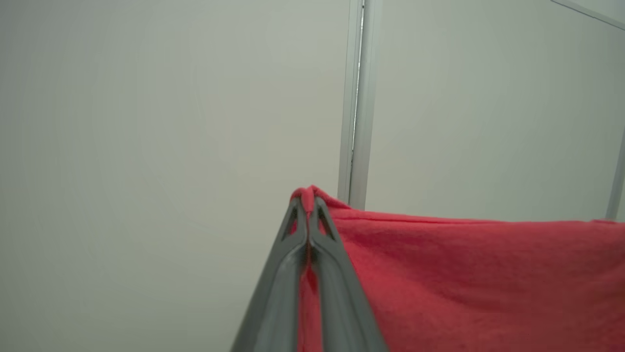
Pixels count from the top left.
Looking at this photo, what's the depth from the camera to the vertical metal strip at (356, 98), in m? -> 0.551
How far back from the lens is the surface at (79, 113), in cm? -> 40.2
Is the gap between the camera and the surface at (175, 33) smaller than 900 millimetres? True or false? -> true
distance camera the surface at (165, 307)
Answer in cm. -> 49.5
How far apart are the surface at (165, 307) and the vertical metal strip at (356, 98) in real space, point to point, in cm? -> 62.2
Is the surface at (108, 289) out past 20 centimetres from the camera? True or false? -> true
